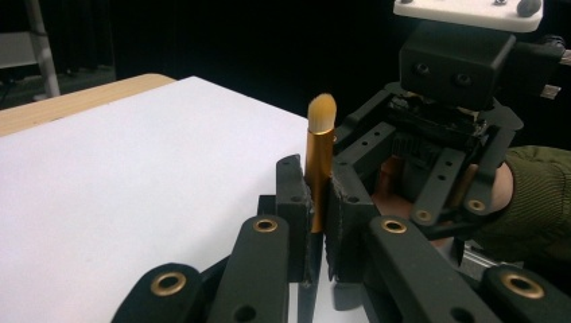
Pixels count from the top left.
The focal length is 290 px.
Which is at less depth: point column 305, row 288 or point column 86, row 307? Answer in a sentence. I'd say point column 305, row 288.
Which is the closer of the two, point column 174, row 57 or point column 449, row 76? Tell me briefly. Looks like point column 449, row 76.
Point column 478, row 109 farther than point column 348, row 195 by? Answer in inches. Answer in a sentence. It's 2.5 inches farther away.
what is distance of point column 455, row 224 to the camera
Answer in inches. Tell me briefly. Maybe 4.6 inches.
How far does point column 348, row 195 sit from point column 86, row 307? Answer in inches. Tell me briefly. 8.5 inches
